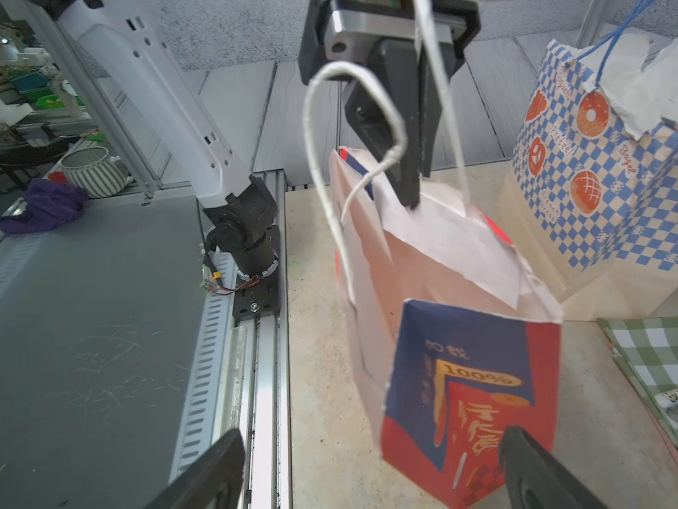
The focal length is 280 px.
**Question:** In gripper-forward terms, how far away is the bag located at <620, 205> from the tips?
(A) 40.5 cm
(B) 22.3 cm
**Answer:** B

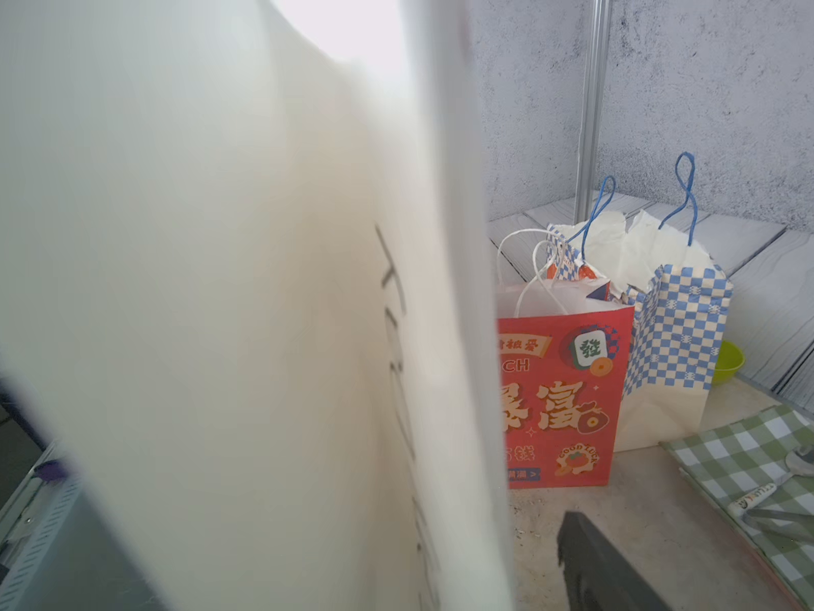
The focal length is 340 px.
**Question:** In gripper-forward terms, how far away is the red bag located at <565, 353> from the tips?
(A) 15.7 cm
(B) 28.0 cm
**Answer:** B

